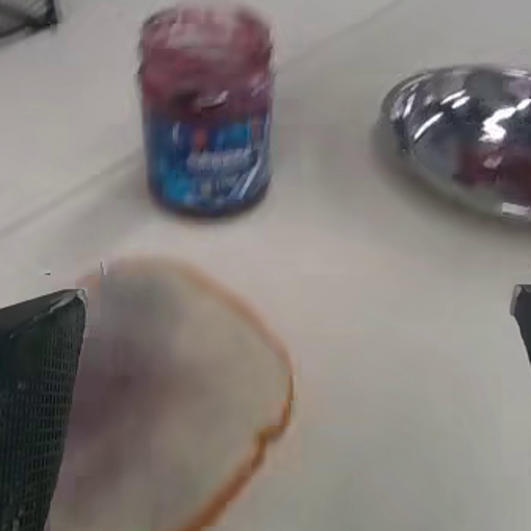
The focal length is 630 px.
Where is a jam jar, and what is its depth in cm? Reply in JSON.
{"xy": [205, 52], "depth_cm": 24.3}
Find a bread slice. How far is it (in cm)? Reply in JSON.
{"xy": [183, 398], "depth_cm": 19.6}
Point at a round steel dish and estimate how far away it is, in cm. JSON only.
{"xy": [525, 146], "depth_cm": 33.0}
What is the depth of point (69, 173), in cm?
30.6
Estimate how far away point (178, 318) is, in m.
0.22
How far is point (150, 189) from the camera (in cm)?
29.1
